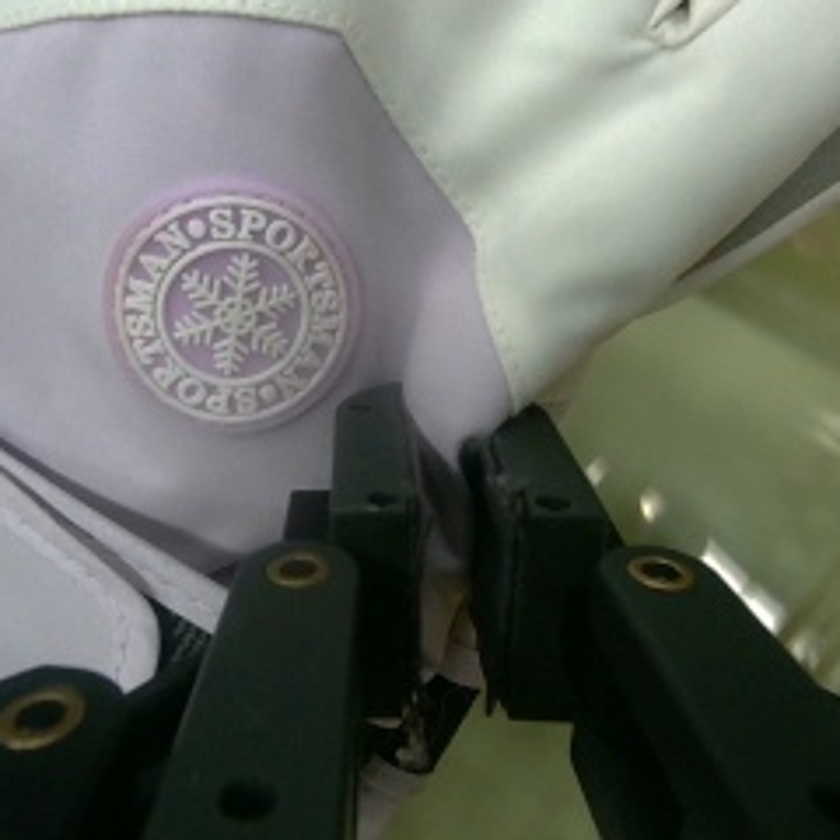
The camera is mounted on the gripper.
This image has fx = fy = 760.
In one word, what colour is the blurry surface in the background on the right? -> green
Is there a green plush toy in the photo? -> no, there isn't one
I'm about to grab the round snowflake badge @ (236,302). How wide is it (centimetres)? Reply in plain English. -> My estimate is 3 centimeters.
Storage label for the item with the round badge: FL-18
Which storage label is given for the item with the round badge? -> FL-18
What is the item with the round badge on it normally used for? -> keeping a hand warm
